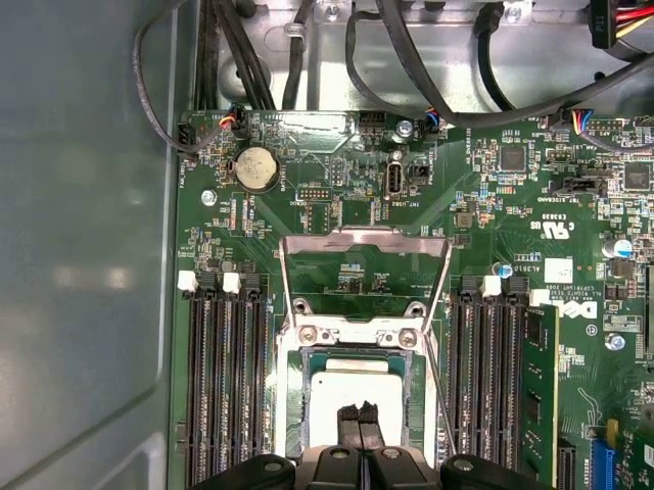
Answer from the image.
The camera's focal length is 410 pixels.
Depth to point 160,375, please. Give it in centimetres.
19.1 centimetres.
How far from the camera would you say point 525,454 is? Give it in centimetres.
18.1 centimetres.
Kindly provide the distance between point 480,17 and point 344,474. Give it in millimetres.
214 millimetres.
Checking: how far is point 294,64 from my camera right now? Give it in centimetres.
21.3 centimetres.
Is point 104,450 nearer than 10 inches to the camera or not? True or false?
True.
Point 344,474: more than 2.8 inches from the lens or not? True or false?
True.
